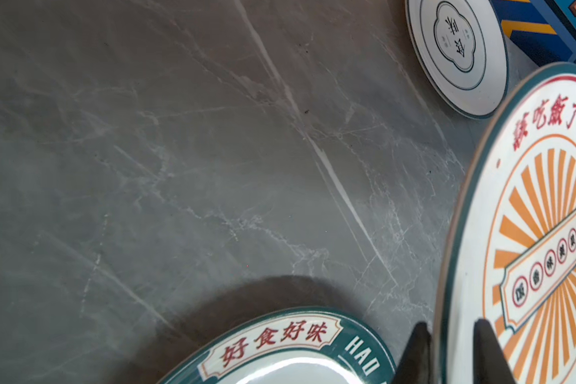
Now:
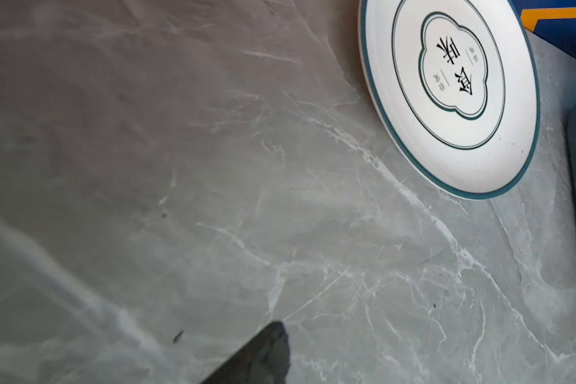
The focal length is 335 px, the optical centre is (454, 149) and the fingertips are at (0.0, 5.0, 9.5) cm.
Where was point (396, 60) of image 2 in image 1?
[421, 19]
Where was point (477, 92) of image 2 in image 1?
[467, 57]
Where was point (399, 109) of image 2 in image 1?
[421, 44]
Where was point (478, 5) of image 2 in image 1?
[472, 5]
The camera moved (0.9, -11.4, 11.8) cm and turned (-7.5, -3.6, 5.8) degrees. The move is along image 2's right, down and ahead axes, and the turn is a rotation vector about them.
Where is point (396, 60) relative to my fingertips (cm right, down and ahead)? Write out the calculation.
In image 1: (421, 19)
Lens distortion: small, but non-square pixels can throw off triangulation
Estimated depth ≈ 21.2 cm
Right of the camera ≈ -3.7 cm
Down from the camera ≈ -5.3 cm
Offset = (right, down, depth) - fingertips = (-3.7, -5.3, 21.2) - (0.0, 5.0, 9.5) = (-3.7, -10.3, 11.7) cm
Between the fingers? no
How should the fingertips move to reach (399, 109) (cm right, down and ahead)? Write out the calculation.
In image 1: (421, 44)
Lens distortion: small, but non-square pixels can throw off triangulation
Estimated depth ≈ 20.4 cm
Right of the camera = (x - centre x) * depth / focal length = (399 - 454) * 20.4 / 335 = -3.3 cm
Down from the camera = (y - centre y) * depth / focal length = (109 - 149) * 20.4 / 335 = -2.4 cm
Offset = (right, down, depth) - fingertips = (-3.3, -2.4, 20.4) - (0.0, 5.0, 9.5) = (-3.3, -7.4, 10.9) cm
Between the fingers? no
